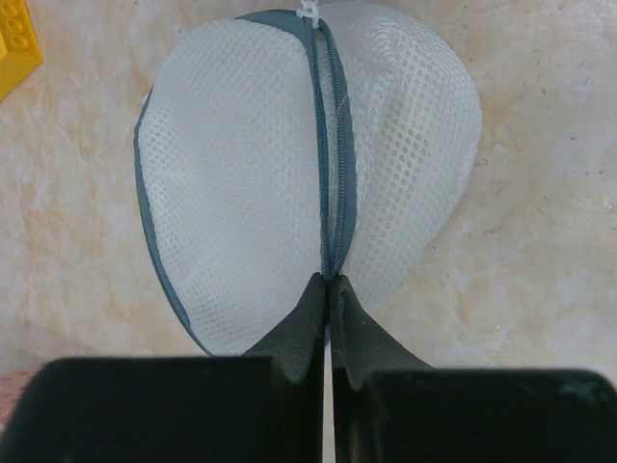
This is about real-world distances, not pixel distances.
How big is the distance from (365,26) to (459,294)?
161 millimetres

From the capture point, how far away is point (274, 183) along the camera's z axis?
0.546ft

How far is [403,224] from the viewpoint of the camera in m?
0.165

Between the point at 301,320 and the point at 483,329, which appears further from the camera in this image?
the point at 483,329

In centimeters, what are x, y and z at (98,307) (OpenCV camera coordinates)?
(-20.2, 7.3, 41.2)

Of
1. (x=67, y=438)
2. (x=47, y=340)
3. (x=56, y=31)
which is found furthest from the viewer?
(x=47, y=340)

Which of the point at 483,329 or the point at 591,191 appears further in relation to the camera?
the point at 483,329

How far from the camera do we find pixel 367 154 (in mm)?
152

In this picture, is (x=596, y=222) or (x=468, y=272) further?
(x=468, y=272)

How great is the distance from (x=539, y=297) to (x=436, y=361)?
7.3 centimetres

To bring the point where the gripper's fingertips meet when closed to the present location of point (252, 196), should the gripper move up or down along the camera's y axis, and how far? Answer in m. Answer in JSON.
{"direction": "up", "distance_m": 0.034}

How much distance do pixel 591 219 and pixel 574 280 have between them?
0.034 meters

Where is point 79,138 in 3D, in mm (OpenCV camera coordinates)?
(-213, -87, 398)

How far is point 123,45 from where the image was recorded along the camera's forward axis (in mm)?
357

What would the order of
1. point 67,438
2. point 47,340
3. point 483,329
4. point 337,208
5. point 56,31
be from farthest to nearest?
point 47,340
point 56,31
point 483,329
point 337,208
point 67,438

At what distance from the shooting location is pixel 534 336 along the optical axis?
228mm

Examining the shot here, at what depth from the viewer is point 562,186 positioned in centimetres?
21.3

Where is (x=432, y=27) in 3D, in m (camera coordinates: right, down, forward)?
(0.072, -0.117, 0.235)

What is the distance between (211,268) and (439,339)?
0.148 meters

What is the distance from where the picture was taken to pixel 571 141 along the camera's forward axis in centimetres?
20.9

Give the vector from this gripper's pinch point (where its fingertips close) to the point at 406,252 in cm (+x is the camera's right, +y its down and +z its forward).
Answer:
(3.2, -1.1, 2.2)

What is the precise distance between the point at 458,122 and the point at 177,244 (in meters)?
0.138

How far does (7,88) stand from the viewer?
0.433 metres

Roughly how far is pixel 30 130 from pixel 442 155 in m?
0.434

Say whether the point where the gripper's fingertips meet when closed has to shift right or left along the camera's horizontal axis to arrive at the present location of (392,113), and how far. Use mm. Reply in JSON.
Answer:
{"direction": "right", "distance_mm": 24}

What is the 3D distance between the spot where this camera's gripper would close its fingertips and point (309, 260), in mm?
18

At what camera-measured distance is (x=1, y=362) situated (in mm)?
516
